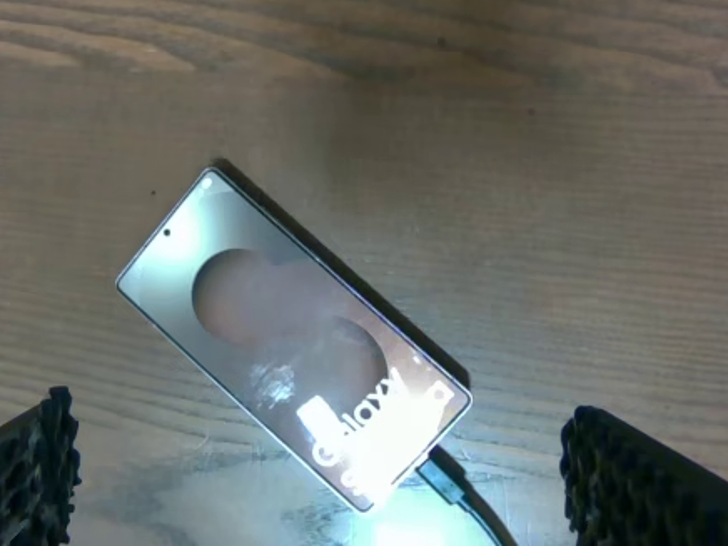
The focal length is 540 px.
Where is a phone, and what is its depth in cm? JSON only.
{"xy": [288, 338], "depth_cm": 25.1}
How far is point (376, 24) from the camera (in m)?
0.255
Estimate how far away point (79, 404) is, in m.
0.271
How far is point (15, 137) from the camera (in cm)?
27.5
